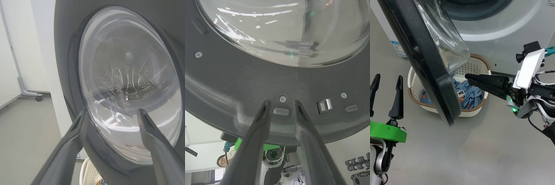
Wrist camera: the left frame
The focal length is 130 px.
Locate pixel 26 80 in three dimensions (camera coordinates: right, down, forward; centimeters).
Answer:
(-63.2, -11.0, 130.7)

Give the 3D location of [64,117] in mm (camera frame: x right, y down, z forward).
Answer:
(-115, 104, 537)

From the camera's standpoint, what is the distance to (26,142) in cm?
81.3

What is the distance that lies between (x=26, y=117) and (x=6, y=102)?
261 mm

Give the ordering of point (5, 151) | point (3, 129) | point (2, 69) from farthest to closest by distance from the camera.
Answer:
point (2, 69) → point (3, 129) → point (5, 151)

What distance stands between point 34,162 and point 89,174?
0.34 meters

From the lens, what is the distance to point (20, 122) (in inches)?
39.59

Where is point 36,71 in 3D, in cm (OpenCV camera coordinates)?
(-50.2, -18.9, 123.6)

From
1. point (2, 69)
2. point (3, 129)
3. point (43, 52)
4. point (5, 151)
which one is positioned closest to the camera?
point (43, 52)

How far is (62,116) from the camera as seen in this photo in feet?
1.76

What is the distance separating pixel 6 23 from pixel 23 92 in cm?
59.2

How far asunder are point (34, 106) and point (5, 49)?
52.4 cm

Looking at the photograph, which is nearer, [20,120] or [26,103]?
[20,120]

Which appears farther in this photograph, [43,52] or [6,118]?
[6,118]

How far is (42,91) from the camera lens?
1.33 metres

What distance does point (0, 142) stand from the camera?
82.5 centimetres

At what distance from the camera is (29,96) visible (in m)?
1.35

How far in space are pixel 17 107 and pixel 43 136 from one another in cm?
54.1

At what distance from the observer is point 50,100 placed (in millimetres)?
1311

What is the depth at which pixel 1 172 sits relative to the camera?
634 millimetres

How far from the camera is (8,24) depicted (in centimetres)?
109.6

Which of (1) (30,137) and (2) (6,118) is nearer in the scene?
(1) (30,137)
